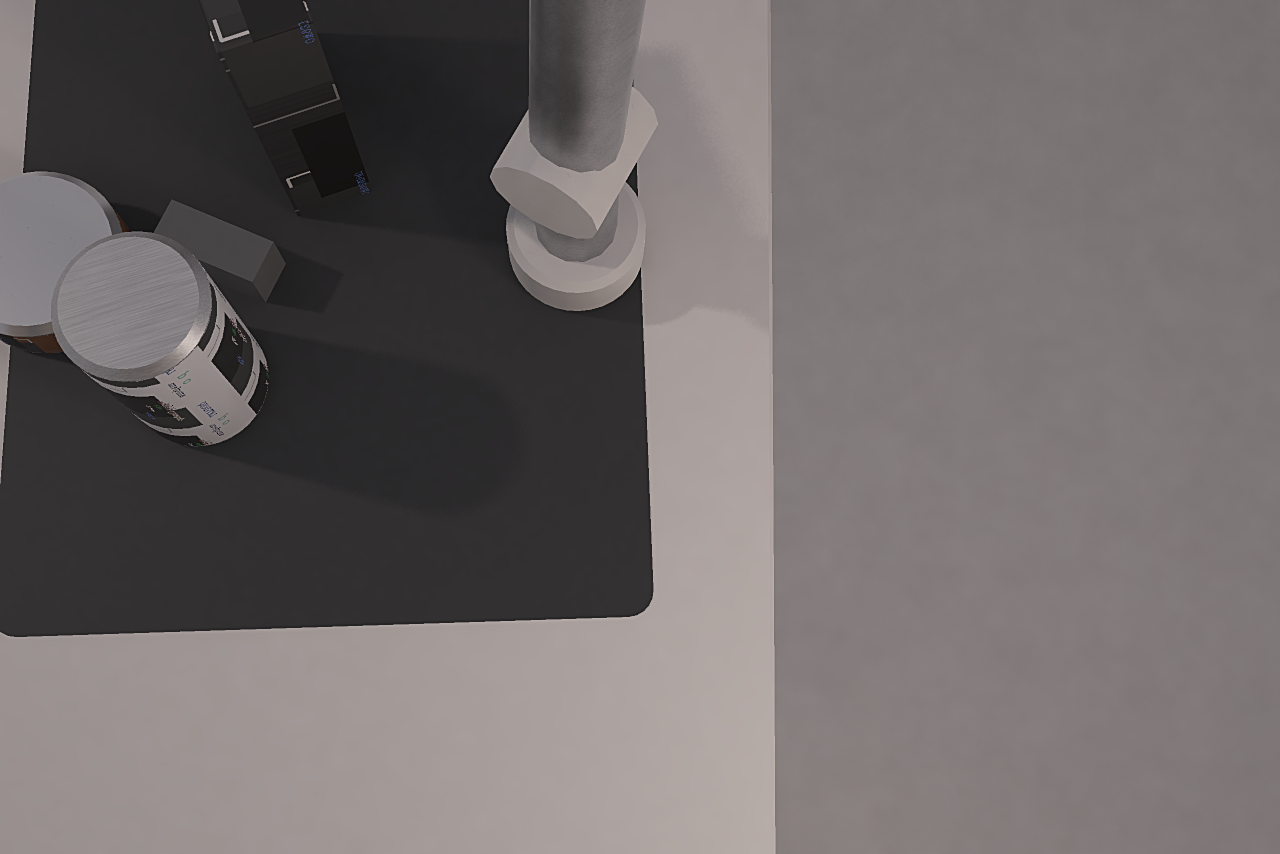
> Could a parallel gripper set to 3cm close around the can seen at x=160, y=338? Write 1 for yes and 0 for no.
0
> Distance of the can seen at x=160, y=338 from the lens (centimeters)? Number only.
60.2
> How far is the block seen at x=224, y=250 from where the picture was taken (centimeters)? Number only.
70.9
